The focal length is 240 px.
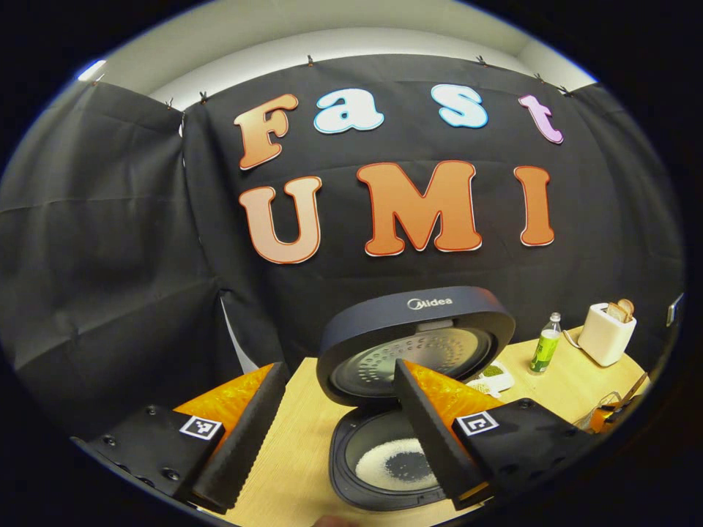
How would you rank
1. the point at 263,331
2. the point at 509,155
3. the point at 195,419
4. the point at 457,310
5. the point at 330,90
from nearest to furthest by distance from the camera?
1. the point at 195,419
2. the point at 457,310
3. the point at 509,155
4. the point at 330,90
5. the point at 263,331

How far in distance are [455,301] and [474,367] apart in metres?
0.178

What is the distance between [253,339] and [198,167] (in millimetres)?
936

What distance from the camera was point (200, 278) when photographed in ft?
2.621

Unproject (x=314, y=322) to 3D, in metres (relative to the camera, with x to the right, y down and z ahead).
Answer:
(-0.138, 0.255, 0.852)

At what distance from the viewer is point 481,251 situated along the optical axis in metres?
0.642

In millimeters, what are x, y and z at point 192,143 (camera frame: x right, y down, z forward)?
(-731, -657, 770)

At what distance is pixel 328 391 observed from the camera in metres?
0.265

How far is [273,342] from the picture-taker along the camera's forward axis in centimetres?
99.5

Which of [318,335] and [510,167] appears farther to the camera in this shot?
[318,335]

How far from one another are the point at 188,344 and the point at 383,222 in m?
0.832

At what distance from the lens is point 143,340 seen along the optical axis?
447mm

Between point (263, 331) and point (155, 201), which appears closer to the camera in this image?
point (155, 201)

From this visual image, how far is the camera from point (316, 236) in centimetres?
75.3

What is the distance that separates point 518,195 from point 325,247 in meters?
0.682

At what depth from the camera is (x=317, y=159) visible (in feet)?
2.273

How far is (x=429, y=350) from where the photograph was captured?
24.5cm

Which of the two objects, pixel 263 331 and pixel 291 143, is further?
pixel 263 331

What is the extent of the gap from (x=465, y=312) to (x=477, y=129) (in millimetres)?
754

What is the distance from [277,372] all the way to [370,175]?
658 millimetres

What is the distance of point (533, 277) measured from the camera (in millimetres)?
604

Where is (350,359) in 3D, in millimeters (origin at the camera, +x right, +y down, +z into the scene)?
(0, 112, 222)

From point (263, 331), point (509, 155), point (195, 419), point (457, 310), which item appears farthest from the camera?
point (263, 331)
